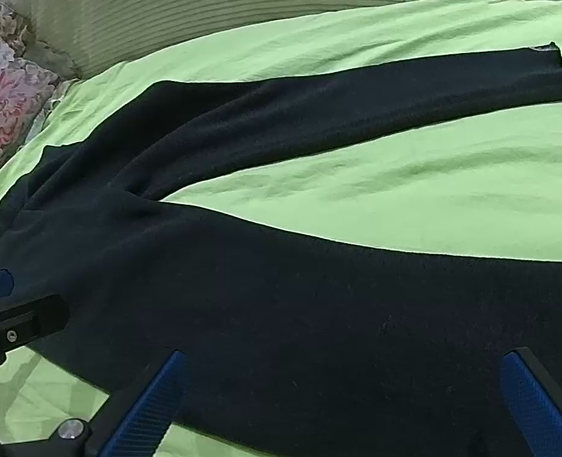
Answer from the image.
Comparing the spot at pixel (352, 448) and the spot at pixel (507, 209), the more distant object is the spot at pixel (507, 209).
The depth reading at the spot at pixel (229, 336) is 20 cm.
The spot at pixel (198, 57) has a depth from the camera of 43 cm.
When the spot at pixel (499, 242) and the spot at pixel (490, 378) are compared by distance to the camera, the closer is the spot at pixel (490, 378).
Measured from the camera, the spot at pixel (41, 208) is 34 cm away.
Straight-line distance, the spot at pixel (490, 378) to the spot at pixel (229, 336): 14 cm.
